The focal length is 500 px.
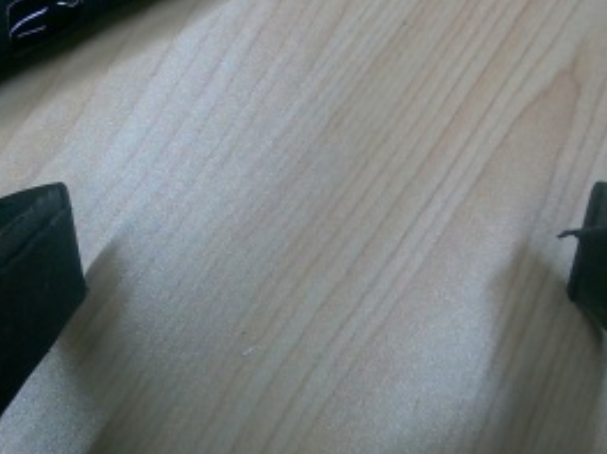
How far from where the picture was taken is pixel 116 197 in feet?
0.383

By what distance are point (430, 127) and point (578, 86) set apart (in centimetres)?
3.8

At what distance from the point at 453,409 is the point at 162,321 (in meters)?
0.066

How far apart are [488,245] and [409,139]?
0.030 meters

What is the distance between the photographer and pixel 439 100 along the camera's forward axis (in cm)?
12.1

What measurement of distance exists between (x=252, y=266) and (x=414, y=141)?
0.158 ft

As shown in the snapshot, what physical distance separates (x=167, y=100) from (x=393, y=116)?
0.055 metres

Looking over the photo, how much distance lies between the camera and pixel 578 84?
122 millimetres

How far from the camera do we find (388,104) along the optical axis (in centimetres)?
12.1

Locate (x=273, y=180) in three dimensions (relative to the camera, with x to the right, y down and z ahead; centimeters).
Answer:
(-0.7, -1.1, 11.7)

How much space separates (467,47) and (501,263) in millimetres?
54

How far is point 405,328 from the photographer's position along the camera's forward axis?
0.367 feet

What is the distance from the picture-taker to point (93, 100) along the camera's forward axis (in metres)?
0.122

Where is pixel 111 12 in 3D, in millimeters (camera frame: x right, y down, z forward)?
(-50, -56, 128)

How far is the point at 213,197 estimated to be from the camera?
0.382 feet

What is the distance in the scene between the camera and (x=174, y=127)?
0.392 ft

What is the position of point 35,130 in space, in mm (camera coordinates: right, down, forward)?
(-66, -24, 120)

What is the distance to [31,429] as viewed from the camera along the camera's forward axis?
106mm
